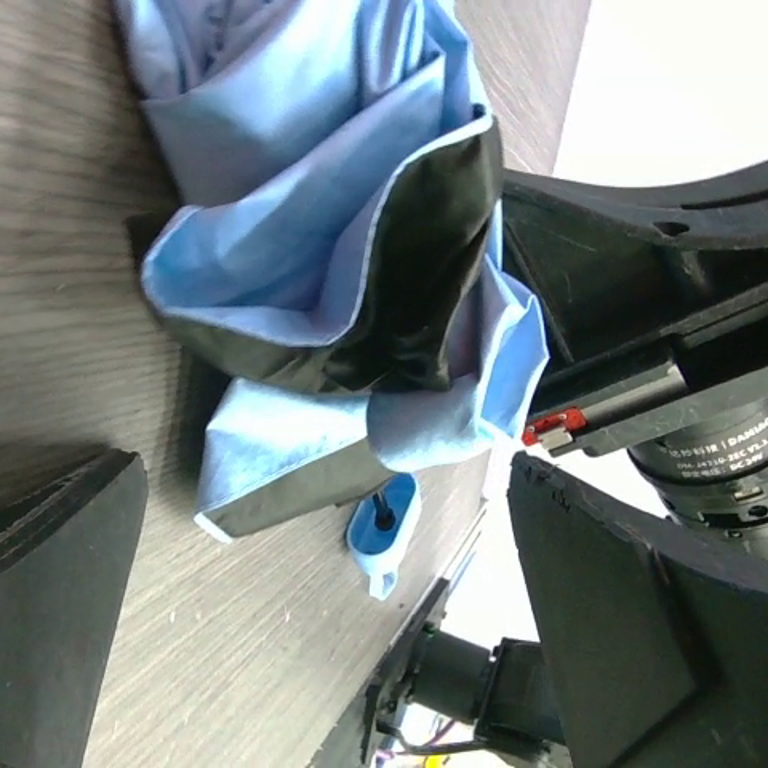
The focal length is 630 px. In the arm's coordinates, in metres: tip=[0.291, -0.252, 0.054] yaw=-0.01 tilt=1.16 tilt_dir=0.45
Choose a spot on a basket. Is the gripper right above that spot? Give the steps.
Basket: at (429, 272)
Going straight down, the gripper lands at: (218, 434)
Gap right in the image ≈ 0.014 m
Gap up in the image ≈ 0.045 m
Image right, in the arm's axes = (cos(yaw), sin(yaw)) = (cos(-0.01), sin(-0.01)) = (1.000, -0.010)
Image up, in the arm's axes = (-sin(yaw), cos(yaw)) = (0.010, 1.000)
Move = gap right · image right + gap up · image up = 0.014 · (1.000, -0.010) + 0.045 · (0.010, 1.000) = (0.014, 0.045) m
Goal = tip + move = (0.291, -0.252) + (0.014, 0.045) = (0.305, -0.207) m
Length of the move = √(0.014² + 0.045²) = 0.047 m
Lined up (within 0.02 m)? 0.047 ≥ 0.02, so no
